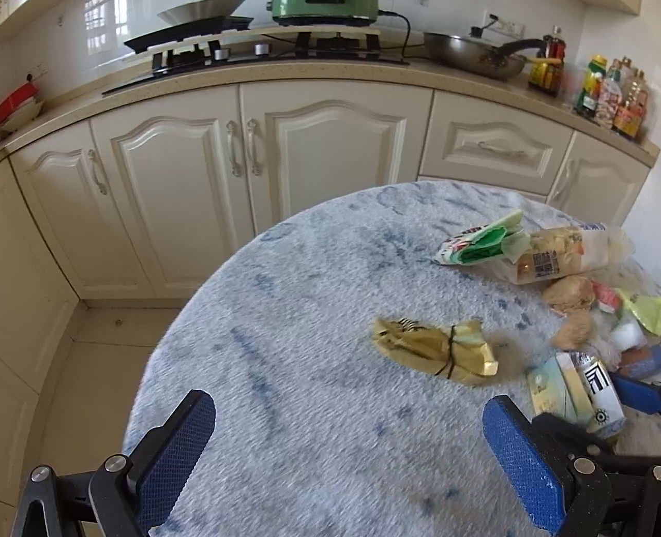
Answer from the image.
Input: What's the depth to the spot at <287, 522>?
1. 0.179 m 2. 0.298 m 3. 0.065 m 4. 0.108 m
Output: 4
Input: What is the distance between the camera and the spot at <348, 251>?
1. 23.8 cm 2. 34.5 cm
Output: 1
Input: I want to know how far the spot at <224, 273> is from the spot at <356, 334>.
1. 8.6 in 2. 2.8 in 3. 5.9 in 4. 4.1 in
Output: 4
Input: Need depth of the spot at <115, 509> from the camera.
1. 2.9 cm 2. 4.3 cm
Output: 2
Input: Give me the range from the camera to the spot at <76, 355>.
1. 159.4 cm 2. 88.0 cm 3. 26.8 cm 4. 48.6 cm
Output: 2
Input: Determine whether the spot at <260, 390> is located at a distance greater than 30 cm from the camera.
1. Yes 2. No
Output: 2
